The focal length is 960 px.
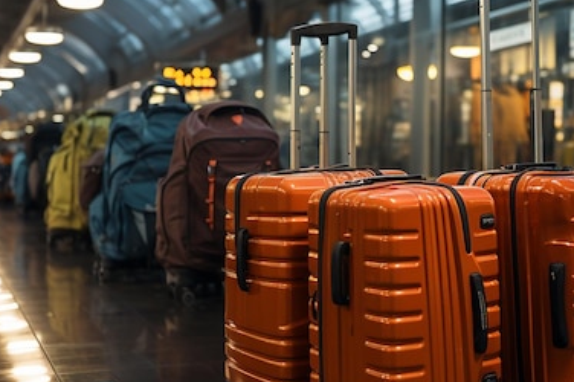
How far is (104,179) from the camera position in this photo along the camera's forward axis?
26.7 ft

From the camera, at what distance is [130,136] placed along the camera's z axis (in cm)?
785

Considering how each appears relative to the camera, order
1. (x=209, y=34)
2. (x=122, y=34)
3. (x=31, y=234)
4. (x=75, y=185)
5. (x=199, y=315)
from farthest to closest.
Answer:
(x=122, y=34)
(x=209, y=34)
(x=31, y=234)
(x=75, y=185)
(x=199, y=315)

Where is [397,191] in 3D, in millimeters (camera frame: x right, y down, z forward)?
(322, 2, 2791)

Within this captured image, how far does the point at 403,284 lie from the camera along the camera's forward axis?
2.69m

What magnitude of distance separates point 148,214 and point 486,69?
14.3ft

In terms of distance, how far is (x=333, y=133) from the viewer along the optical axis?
19373 millimetres

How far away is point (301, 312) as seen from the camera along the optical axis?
3.17m

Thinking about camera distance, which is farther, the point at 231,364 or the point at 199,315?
the point at 199,315

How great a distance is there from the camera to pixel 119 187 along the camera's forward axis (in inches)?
305

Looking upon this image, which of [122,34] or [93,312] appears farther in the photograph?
[122,34]

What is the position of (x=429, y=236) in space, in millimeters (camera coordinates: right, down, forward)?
(407, 128, 2724)

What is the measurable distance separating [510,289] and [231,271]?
0.99m

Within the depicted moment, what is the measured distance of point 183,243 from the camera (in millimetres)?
6521

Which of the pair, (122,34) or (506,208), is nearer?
(506,208)

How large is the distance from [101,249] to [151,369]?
375cm

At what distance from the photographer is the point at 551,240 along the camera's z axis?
3.09 metres

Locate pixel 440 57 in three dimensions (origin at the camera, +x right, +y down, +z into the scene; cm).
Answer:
(252, -220, 1569)

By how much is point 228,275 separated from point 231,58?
19.4 m

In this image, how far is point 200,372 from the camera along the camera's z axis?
174 inches

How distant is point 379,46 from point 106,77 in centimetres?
1860

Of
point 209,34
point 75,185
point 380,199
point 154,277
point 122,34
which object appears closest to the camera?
point 380,199

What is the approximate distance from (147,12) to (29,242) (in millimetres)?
14795
